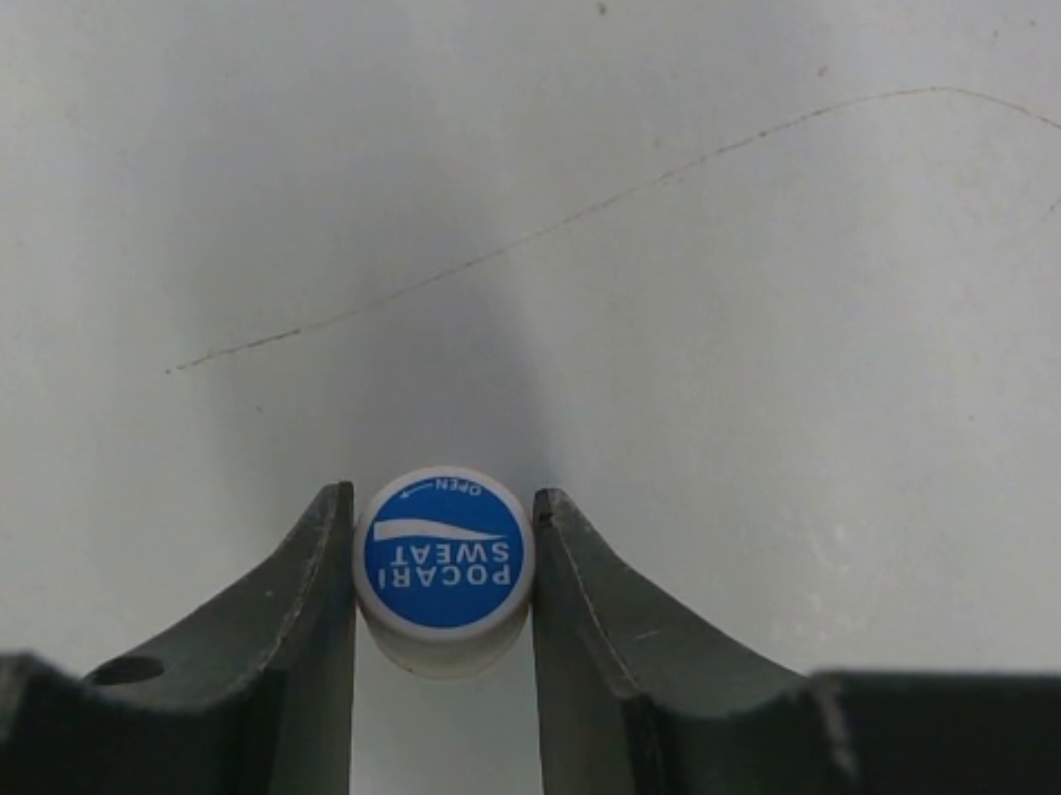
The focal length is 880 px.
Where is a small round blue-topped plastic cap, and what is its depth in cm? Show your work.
Pixel: (444, 560)
Opposite edges: (444, 466), (444, 677)
Span in pixels = 677 − 466 = 211 px
Real span ≈ 3.1 cm
Distance = focal length × real span ÷ span in pixels = 880 × 3.1 ÷ 211 = 12.9 cm
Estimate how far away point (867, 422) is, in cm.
15.1
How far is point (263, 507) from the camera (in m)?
0.163
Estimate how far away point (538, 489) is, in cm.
15.7
